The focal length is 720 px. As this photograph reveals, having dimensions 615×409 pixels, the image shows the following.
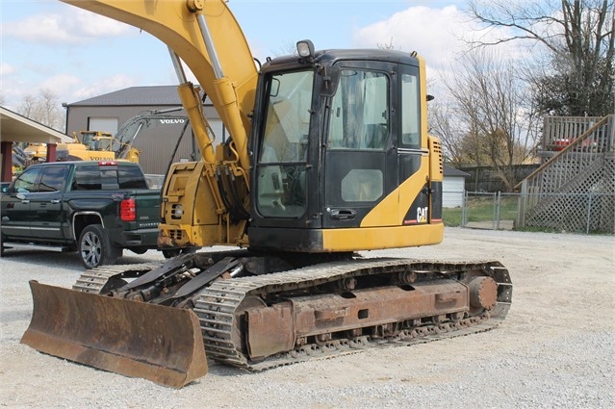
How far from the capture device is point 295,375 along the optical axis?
589cm

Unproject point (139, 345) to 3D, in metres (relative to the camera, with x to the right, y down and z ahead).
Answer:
(-1.40, 1.17, 5.96)

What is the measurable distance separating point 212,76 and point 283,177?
3.96 feet

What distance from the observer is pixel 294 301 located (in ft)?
21.2

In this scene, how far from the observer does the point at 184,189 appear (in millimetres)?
7355

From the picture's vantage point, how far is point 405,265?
7.38 metres

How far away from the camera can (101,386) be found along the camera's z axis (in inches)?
216

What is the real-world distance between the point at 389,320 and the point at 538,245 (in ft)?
36.8

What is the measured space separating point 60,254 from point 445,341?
10.00 m

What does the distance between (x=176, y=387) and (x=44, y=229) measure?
848 cm

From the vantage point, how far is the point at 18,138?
2072 cm

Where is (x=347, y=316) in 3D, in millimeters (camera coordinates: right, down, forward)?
(382, 1055, 6770)

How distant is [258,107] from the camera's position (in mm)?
6965

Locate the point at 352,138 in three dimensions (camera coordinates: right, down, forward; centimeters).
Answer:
(43, -63, 675)

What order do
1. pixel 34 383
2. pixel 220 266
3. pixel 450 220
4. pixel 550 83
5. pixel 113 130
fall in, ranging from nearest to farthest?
pixel 34 383, pixel 220 266, pixel 450 220, pixel 550 83, pixel 113 130

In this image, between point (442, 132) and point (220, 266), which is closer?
point (220, 266)

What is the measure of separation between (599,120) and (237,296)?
1935cm

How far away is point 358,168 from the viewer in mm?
6770

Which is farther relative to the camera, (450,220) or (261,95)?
(450,220)

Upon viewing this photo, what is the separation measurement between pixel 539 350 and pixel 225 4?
4.52 m

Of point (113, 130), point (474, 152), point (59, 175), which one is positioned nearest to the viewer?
point (59, 175)

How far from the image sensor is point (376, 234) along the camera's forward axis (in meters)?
6.89

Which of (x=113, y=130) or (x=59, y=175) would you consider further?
(x=113, y=130)
